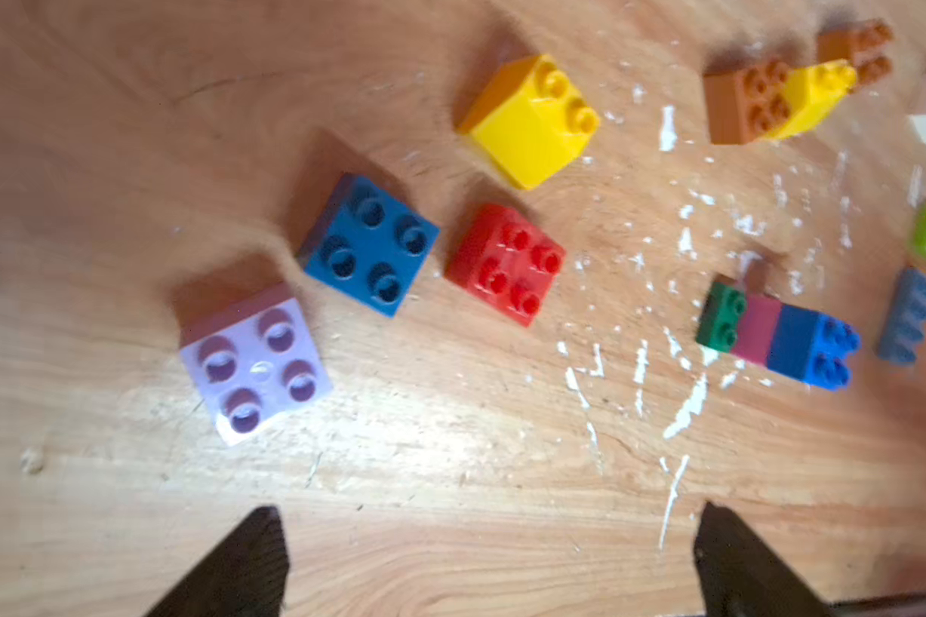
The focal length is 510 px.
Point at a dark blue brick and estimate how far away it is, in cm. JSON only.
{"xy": [370, 245], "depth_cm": 15.4}
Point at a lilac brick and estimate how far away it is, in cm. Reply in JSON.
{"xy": [256, 366], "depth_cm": 14.1}
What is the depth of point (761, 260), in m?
0.282
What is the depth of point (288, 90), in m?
0.154
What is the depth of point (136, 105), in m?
0.137
